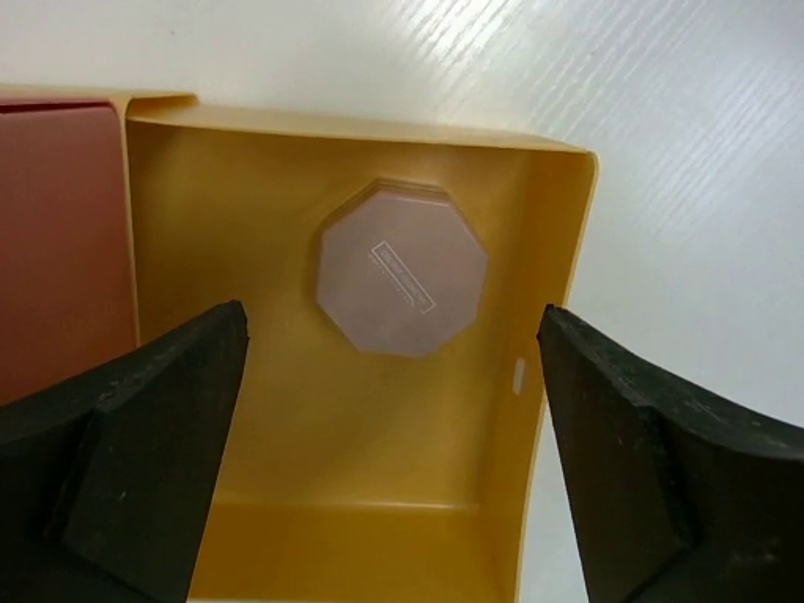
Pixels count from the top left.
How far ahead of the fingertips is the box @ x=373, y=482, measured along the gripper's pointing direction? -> About 1.8 centimetres.
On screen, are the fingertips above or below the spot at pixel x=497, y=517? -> Above.
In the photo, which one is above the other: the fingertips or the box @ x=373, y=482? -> The fingertips.
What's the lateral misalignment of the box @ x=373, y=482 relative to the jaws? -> 1.5 centimetres left.
